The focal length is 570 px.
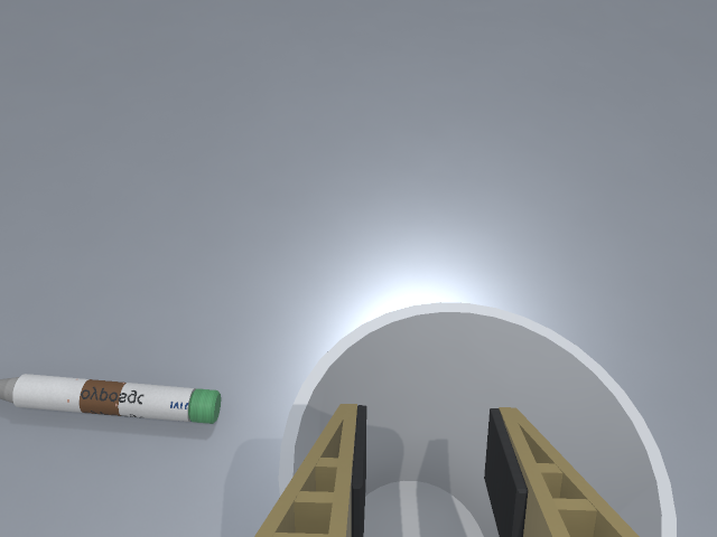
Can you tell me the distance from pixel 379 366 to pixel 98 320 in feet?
0.514

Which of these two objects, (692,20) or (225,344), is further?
(692,20)

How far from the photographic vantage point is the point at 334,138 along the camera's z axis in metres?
0.340

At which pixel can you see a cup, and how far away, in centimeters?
(444, 416), 18.3 centimeters

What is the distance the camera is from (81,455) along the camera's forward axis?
0.218m

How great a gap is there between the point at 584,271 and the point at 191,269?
195mm

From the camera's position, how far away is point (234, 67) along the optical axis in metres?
0.378

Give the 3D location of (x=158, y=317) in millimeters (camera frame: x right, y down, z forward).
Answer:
(-90, 22, 257)

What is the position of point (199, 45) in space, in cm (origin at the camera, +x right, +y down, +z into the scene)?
(-10.8, -15.3, 39.1)

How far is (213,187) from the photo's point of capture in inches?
12.17

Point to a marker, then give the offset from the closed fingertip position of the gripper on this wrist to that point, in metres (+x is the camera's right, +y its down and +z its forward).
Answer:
(112, 398), offset (-0.108, 0.014, 0.102)

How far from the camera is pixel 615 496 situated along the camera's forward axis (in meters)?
0.137

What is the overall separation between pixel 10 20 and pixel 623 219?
0.419m

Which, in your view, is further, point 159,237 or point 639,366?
point 159,237

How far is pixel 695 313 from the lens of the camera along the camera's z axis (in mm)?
277

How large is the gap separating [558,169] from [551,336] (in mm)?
216

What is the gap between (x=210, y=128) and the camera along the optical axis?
339 millimetres

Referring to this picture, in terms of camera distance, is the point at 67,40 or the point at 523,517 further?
the point at 67,40

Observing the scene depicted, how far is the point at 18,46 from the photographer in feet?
1.238
